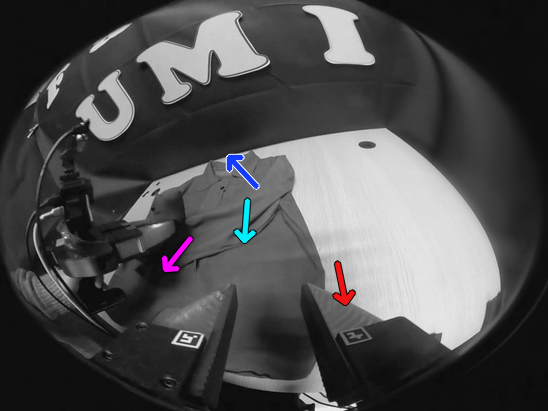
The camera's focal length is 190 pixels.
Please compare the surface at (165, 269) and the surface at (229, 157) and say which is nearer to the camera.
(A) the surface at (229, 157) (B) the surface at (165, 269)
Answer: B
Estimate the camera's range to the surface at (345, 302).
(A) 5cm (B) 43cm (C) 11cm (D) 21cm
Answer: C
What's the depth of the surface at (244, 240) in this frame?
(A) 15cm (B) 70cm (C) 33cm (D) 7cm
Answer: C
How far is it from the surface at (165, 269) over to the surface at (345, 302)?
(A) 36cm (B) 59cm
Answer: A
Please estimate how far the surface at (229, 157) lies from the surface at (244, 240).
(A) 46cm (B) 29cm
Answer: A
